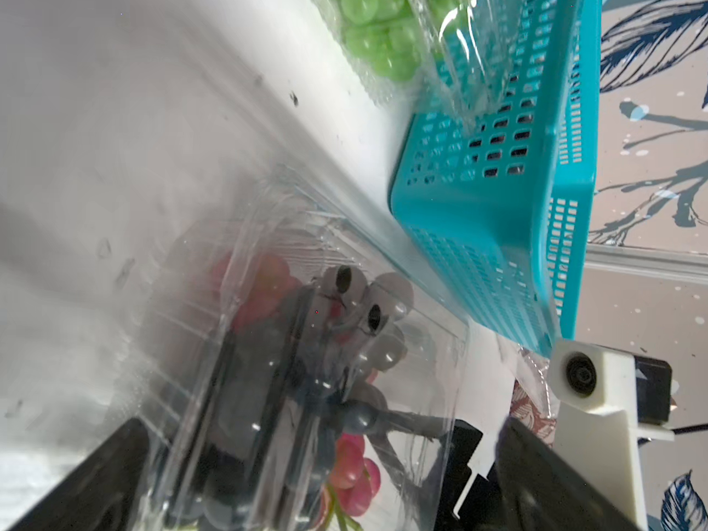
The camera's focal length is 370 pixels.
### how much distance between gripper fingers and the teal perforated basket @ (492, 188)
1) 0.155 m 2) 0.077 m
1

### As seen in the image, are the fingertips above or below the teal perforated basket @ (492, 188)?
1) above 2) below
2

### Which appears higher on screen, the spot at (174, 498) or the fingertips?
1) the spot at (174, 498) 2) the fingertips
2

